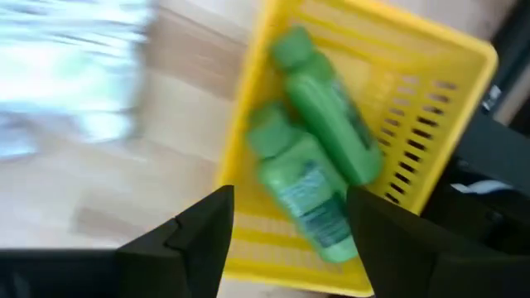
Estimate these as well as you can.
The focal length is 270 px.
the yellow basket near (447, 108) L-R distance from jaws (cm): right by 8.9
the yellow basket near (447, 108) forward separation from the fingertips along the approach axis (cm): 4.9
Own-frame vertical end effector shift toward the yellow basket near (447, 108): up
